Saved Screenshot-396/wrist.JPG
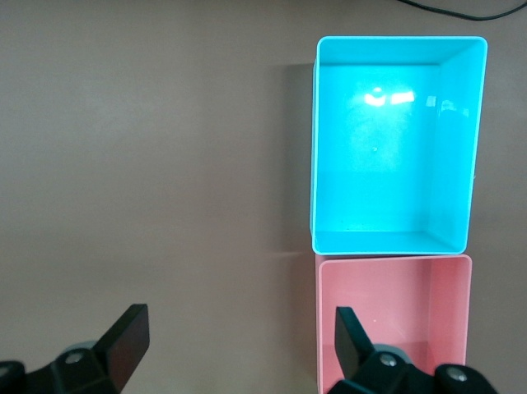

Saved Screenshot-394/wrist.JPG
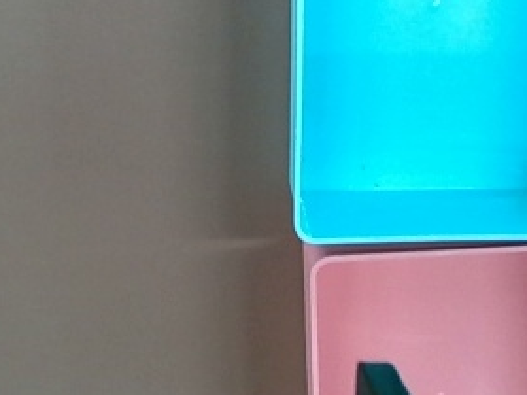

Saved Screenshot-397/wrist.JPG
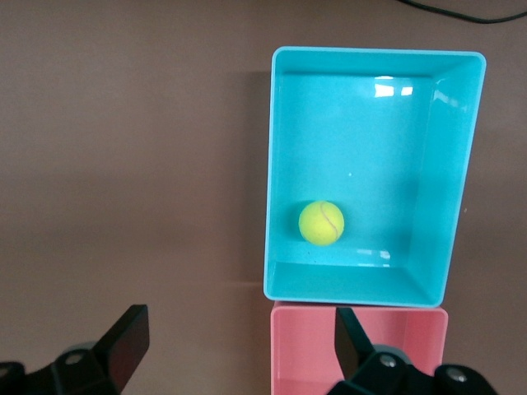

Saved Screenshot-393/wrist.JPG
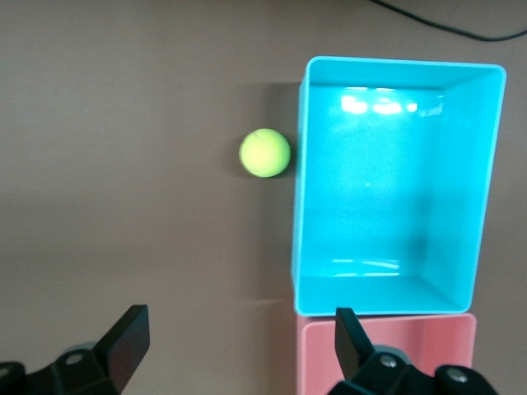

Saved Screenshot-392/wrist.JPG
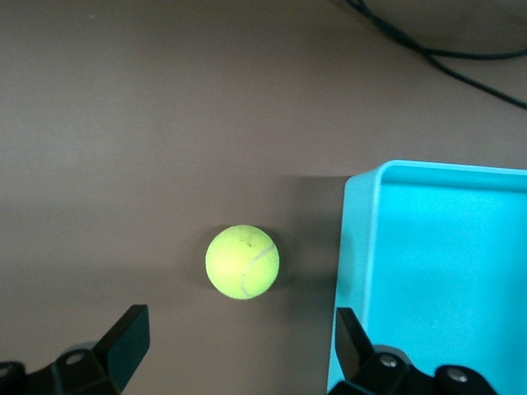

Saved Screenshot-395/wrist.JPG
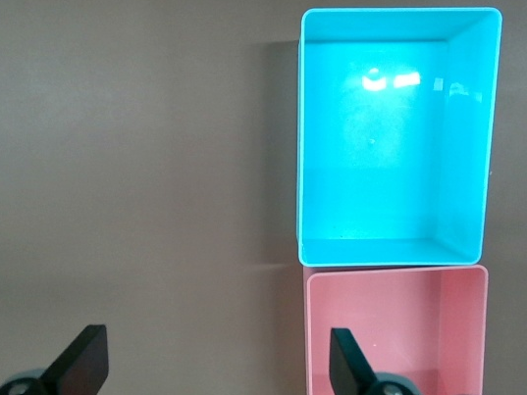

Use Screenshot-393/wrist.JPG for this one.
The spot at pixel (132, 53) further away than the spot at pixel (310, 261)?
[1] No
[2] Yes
1
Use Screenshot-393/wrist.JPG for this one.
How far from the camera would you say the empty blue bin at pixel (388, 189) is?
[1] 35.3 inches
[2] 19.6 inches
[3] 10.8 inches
2
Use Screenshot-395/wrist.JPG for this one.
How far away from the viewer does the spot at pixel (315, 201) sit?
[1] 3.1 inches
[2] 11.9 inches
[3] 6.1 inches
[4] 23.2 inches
4
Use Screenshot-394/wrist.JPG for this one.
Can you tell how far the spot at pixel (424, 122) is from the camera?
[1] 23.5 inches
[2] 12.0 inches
1
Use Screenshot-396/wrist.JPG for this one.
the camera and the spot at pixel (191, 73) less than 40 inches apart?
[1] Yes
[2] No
1
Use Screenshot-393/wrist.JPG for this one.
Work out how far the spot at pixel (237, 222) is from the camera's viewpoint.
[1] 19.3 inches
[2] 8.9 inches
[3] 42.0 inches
1
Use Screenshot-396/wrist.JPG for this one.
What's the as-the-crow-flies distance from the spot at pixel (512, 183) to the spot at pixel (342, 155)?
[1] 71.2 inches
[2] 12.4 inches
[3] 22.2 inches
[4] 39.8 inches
2
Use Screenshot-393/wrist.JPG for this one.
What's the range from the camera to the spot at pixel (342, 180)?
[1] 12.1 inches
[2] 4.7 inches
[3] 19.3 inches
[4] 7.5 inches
3
